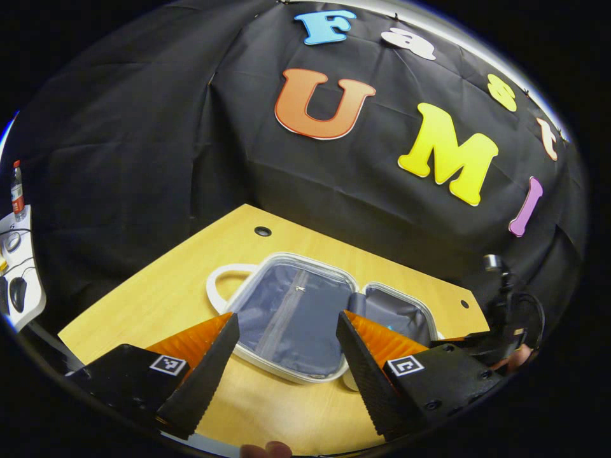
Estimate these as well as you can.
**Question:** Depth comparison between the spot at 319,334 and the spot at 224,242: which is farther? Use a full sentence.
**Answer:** Depth comparison of the spot at 319,334 and the spot at 224,242: the farther is the spot at 224,242.

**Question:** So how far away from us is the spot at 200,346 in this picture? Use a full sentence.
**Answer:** The spot at 200,346 appears at a camera distance of 3.2 in.

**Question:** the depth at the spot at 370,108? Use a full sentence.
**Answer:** From where the picture was taken, the spot at 370,108 is about 19.6 in away.

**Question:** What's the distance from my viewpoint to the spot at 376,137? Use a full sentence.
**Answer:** The camera's distance to the spot at 376,137 comes out to 20.9 in.

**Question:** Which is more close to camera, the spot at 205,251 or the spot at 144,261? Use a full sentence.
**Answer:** From the camera's viewpoint, the closer of the spot at 205,251 and the spot at 144,261 is the spot at 205,251.

